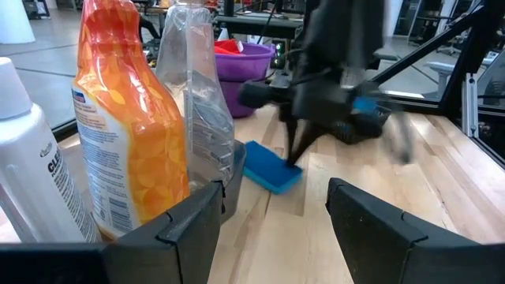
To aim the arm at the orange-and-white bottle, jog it 4.1 inches left and 0.4 inches up.
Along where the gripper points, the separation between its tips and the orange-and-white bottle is 3.4 inches.
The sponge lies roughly 10.4 inches from the fingertips.
